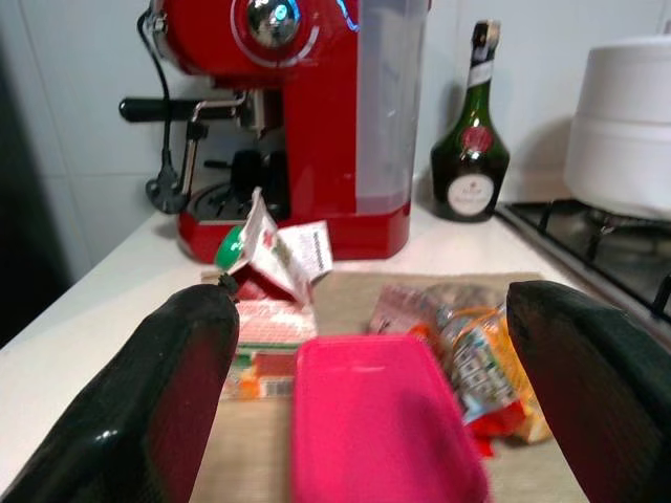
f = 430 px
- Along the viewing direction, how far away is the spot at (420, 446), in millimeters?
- Roughly 150 mm.
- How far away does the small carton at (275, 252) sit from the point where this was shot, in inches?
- Roughly 9.4 in.
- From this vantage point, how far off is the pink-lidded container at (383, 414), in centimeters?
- Roughly 16.5 cm.
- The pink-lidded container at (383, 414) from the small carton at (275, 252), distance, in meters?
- Roughly 0.111 m.
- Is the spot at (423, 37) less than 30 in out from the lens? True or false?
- True.
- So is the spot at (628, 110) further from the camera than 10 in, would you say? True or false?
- True.
